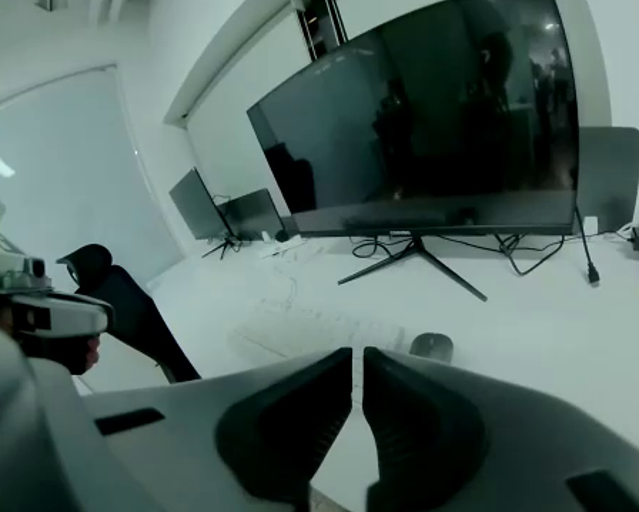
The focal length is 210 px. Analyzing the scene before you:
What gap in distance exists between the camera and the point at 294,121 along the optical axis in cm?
40.2

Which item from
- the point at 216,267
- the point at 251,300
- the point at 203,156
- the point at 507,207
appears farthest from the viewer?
the point at 203,156

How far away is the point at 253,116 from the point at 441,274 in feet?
1.84

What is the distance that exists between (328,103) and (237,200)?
858 mm

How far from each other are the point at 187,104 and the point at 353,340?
1.80 m

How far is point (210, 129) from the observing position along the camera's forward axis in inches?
49.84

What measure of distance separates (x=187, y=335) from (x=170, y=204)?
132.3cm

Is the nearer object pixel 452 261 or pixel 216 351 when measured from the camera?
pixel 452 261

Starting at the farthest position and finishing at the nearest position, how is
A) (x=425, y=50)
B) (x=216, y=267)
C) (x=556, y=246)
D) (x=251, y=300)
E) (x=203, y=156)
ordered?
(x=203, y=156), (x=216, y=267), (x=251, y=300), (x=556, y=246), (x=425, y=50)

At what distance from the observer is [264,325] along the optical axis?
455mm

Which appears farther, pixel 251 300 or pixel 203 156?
pixel 203 156

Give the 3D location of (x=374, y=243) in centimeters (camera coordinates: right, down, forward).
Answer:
(16.3, -3.8, 63.0)

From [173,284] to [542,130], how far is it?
1437 mm

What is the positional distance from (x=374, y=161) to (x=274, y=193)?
903mm

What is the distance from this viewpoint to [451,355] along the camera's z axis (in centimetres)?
24.6

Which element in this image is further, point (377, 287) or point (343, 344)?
point (377, 287)

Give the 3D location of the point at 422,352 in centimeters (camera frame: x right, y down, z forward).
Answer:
(13.7, 13.5, 25.9)

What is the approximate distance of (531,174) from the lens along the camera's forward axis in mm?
199

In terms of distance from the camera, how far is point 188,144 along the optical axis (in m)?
1.51

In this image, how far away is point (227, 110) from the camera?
3.538ft

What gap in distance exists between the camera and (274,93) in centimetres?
38.8

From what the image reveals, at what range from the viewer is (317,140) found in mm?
395

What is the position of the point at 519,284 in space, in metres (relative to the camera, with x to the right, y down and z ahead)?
(0.353, 0.056, 0.284)
